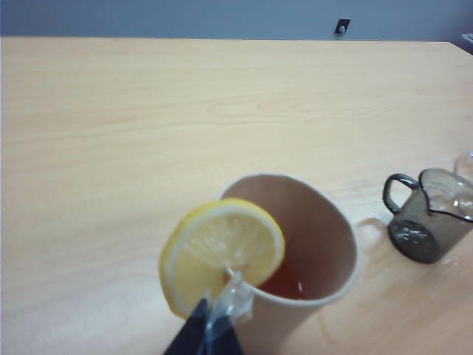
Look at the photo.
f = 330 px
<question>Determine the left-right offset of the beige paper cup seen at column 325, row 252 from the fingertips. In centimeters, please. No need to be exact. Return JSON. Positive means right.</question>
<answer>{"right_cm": 5}</answer>
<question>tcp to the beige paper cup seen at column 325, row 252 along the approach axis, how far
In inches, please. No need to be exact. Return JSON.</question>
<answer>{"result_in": 3}</answer>
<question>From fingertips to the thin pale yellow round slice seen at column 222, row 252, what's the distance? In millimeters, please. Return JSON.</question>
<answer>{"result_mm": 43}</answer>
